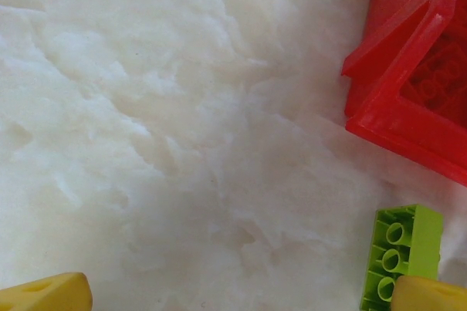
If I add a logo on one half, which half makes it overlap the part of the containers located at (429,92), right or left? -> Right
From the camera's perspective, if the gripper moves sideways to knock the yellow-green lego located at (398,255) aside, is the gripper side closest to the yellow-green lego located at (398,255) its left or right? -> Right
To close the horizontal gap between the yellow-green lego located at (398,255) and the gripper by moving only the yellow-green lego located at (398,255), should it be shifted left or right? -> Left
